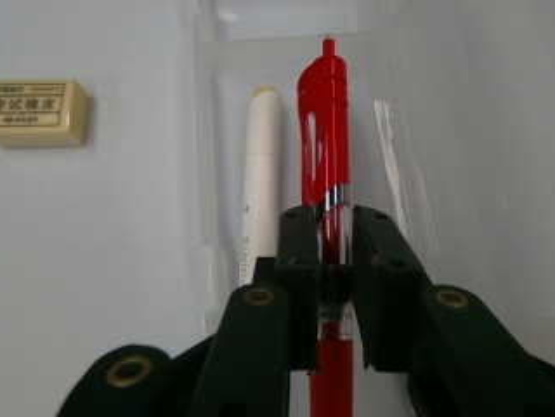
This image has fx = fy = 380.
In this image, the depth of point (x=451, y=244) is roughly 14.0 centimetres.
Point (x=169, y=214) has a depth from the camera of 14.4 centimetres.
Relative to the camera, point (x=84, y=42) sits at a depth of 16.3 centimetres.
Point (x=210, y=205) is at a depth of 14.4 centimetres.
Point (x=179, y=92) appears at a camera distance of 15.7 centimetres.
Relative to the camera, point (x=37, y=52) sits at a depth of 16.2 centimetres.
In camera coordinates, point (x=222, y=294) has a depth of 13.6 centimetres.
